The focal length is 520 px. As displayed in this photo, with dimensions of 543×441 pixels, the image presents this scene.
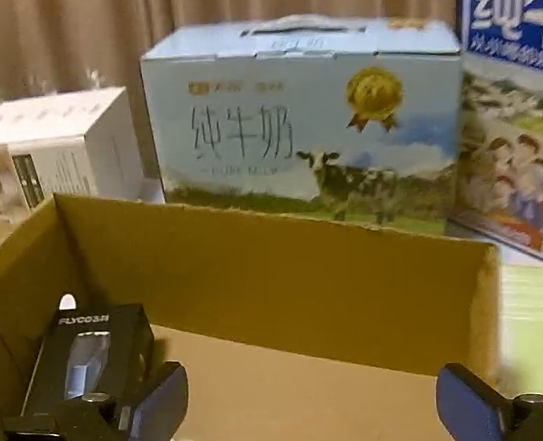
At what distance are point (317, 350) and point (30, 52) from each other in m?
1.527

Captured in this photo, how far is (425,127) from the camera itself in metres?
0.426

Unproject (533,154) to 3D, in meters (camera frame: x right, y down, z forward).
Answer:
(0.233, -0.061, 0.431)

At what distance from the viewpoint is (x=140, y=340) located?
38.8 centimetres

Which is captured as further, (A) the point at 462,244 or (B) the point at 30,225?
(B) the point at 30,225

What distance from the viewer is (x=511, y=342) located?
1.285 ft

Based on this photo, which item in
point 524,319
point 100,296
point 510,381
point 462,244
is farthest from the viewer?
point 100,296

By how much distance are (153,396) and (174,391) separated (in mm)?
12

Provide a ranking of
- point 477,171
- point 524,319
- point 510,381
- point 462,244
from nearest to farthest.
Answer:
point 462,244 → point 510,381 → point 524,319 → point 477,171

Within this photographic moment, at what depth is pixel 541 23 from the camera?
0.372m

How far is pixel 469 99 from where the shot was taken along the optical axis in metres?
0.459

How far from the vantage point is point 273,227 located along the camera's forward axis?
343mm

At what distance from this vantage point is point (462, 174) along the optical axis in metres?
0.500

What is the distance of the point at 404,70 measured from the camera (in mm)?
404

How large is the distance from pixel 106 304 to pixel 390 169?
0.905ft

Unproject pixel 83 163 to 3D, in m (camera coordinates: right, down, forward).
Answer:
(-0.186, -0.057, 0.500)

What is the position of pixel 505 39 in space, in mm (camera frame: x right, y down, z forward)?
(197, -158, 405)

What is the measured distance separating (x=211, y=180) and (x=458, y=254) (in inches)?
10.09

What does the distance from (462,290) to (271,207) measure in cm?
22.2

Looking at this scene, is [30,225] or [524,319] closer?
[30,225]

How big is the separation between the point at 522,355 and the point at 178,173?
1.125 feet

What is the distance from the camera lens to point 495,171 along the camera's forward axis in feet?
1.544

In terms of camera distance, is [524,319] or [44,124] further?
[44,124]
